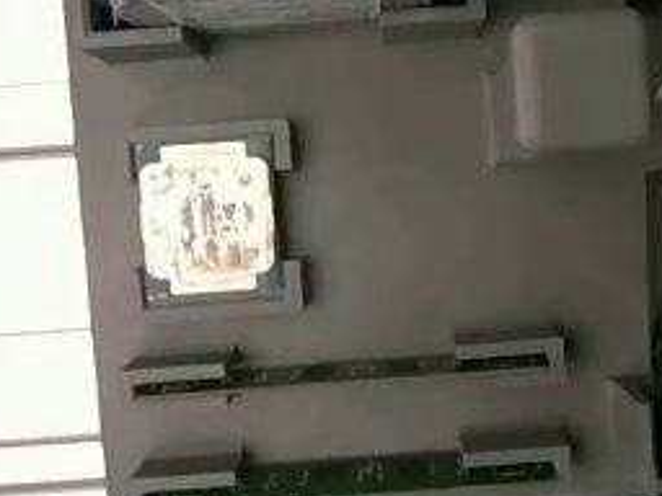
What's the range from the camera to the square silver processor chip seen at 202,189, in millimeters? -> 333 millimeters
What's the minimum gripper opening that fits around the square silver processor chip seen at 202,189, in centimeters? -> 4.2 centimeters
